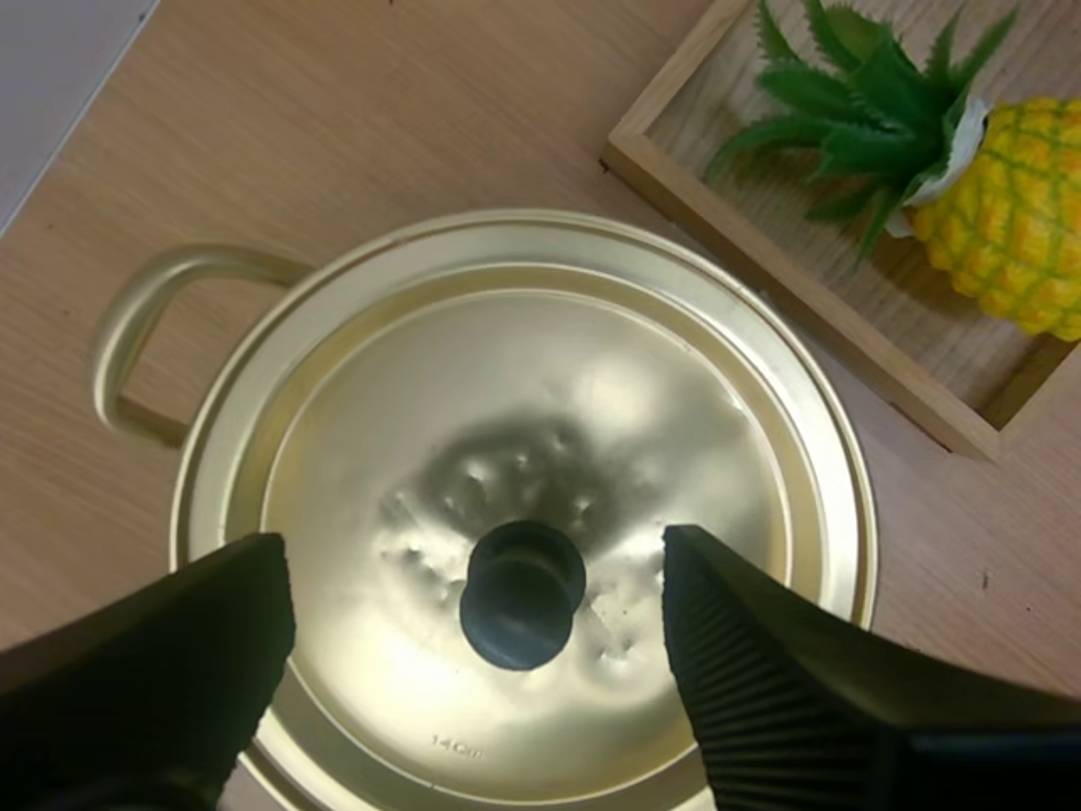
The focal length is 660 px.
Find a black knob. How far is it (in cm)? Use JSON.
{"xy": [524, 592], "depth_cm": 13.2}
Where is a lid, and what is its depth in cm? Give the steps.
Location: (482, 372)
Endpoints: (176, 511), (872, 511)
Size in pixels = 872 - 176 = 696 px
Actual size ≈ 16.7 cm
Depth = focal length * actual size / size in pixels = 660 * 16.7 / 696 = 15.8 cm
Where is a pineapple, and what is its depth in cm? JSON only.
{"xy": [963, 178], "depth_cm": 16.9}
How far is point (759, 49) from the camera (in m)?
0.210
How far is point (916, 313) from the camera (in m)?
0.216
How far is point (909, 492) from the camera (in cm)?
23.1
